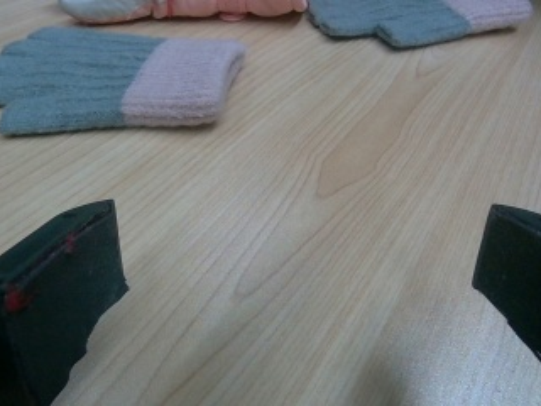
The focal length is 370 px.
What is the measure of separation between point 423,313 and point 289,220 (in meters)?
0.061

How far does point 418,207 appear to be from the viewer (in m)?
0.161

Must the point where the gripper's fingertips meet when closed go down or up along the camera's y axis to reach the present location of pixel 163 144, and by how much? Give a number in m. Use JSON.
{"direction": "up", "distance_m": 0.037}

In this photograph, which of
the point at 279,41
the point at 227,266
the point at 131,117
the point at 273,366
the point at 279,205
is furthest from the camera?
the point at 279,41

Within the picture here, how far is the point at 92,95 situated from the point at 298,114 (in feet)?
0.370

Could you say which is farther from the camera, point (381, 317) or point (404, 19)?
point (404, 19)

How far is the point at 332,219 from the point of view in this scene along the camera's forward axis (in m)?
0.155

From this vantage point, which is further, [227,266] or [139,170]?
[139,170]

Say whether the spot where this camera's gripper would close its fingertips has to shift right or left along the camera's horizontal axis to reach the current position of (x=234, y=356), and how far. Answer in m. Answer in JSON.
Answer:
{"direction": "left", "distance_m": 0.019}

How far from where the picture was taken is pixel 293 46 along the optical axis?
0.261 metres

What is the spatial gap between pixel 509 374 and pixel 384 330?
39 mm

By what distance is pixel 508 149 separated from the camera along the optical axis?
0.620 ft

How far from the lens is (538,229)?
2.87 inches

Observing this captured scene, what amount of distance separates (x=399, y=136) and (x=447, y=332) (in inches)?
4.19

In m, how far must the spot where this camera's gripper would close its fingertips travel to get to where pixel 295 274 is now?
0.030

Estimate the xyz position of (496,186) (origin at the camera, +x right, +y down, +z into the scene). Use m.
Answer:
(0.104, -0.007, 0.170)

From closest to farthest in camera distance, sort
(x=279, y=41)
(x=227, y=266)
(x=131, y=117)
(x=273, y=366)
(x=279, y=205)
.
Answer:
(x=273, y=366) < (x=227, y=266) < (x=279, y=205) < (x=131, y=117) < (x=279, y=41)

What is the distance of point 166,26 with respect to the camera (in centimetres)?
28.1

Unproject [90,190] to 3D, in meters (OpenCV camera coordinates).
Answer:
(-0.081, -0.006, 0.164)

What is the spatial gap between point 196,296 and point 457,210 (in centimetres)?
11.5

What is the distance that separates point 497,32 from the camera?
11.16 inches

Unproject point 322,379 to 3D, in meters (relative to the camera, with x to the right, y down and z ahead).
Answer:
(0.016, 0.054, 0.112)

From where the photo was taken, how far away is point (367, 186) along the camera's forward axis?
16.8 cm

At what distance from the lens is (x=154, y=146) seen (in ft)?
0.608

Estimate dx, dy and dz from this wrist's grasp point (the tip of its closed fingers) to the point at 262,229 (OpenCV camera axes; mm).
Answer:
(-11, 3, 38)

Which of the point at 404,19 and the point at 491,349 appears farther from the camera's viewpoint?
the point at 404,19

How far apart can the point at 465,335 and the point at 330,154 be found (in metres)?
0.098
